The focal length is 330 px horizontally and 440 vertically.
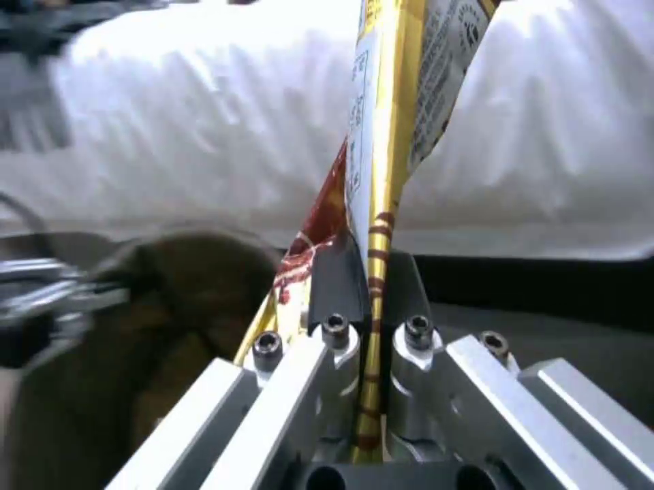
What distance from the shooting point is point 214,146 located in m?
0.483

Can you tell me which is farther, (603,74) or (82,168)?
(82,168)

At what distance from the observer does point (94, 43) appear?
20.81 inches

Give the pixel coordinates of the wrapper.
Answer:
(388, 137)

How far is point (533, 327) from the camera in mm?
528

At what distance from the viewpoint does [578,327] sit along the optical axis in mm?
508

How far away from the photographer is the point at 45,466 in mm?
252

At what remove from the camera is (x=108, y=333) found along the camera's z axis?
0.934 ft

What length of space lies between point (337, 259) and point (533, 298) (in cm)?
49.2

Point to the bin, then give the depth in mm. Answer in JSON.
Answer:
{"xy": [170, 299], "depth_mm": 323}

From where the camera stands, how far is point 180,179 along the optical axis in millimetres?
529

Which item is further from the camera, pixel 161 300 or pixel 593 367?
pixel 593 367

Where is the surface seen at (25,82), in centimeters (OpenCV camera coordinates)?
(-52.8, -20.6, 57.0)

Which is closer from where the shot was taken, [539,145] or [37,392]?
[37,392]

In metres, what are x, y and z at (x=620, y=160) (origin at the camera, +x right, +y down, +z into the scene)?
(0.292, -0.061, 0.331)

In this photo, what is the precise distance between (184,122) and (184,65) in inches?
2.38

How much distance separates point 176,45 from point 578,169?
52.6cm

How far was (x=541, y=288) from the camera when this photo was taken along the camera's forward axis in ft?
1.594

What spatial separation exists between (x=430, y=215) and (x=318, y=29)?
218mm
